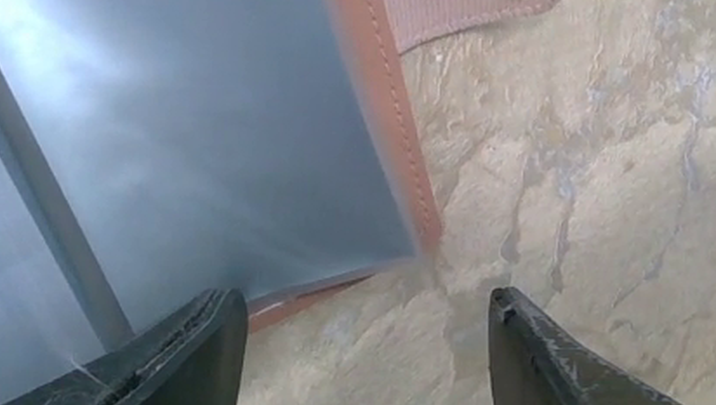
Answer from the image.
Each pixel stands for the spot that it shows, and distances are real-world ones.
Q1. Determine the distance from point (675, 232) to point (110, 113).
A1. ~7.1 in

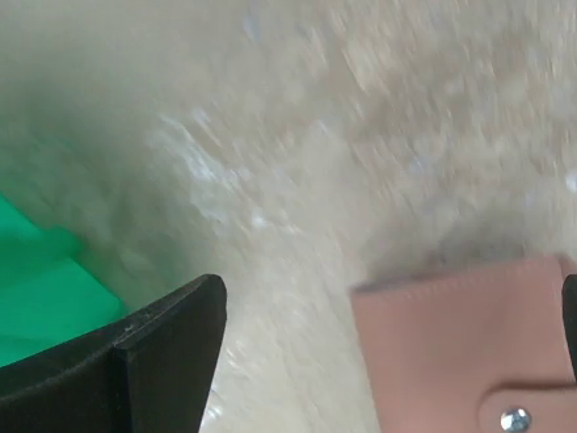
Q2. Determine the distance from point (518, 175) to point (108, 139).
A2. ~5.9 in

